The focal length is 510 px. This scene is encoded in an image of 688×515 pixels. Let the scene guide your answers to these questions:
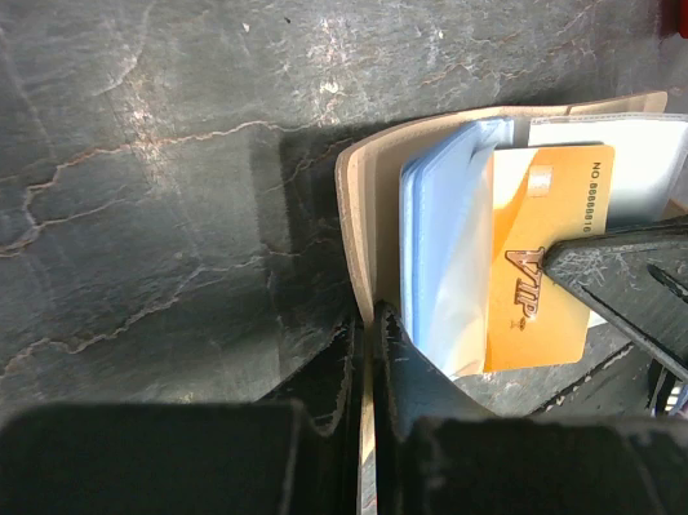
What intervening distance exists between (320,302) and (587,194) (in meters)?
0.097

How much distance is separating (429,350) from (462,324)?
2.2cm

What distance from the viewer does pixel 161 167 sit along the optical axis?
4.07 inches

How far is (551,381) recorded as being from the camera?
0.270m

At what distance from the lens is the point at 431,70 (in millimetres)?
139

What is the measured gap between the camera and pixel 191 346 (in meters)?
0.122

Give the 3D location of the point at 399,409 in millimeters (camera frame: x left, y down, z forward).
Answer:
(-8, 23, 75)

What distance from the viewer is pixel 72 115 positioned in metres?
0.091

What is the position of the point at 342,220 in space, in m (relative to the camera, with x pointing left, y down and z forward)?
(0.000, -0.009, 0.125)

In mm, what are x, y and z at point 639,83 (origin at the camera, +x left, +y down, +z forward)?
(-133, -78, 217)

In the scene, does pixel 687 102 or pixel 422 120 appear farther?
pixel 687 102

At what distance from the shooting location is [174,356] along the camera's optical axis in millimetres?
121

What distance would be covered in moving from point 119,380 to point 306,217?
0.057 meters

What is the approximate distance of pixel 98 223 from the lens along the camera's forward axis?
3.94 inches

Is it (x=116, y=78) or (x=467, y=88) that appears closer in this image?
(x=116, y=78)

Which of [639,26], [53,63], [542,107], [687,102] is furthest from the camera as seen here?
[687,102]

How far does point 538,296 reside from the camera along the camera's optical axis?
17.9cm

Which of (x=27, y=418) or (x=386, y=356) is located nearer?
(x=27, y=418)

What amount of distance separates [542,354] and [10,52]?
0.181 metres

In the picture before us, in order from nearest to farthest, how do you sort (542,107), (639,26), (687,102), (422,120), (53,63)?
(53,63) < (422,120) < (542,107) < (639,26) < (687,102)

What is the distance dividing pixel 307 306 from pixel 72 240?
6.1 cm

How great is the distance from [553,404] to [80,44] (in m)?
0.280

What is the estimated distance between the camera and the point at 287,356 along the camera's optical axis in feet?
0.467
